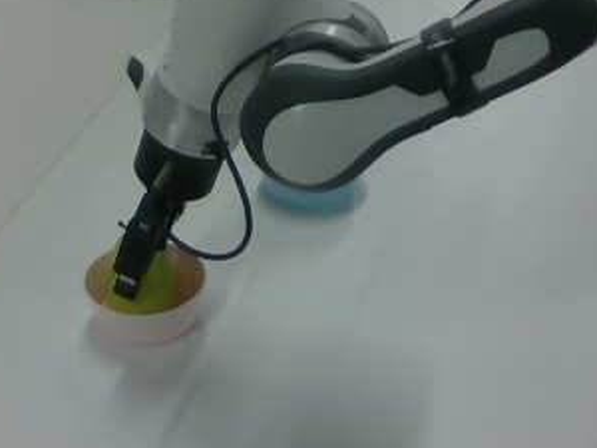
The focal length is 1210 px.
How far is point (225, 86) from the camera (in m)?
0.961
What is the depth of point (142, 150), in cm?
103.8
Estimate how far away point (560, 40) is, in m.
0.815
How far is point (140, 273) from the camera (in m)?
1.057
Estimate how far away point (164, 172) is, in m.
1.027
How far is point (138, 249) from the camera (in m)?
1.046
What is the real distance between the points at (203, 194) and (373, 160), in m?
0.205
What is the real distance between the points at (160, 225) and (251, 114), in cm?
20.0
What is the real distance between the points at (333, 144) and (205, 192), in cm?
20.6
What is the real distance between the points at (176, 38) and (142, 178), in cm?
14.1
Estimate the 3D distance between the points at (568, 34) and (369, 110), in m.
0.140
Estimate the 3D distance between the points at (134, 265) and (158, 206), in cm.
6.0
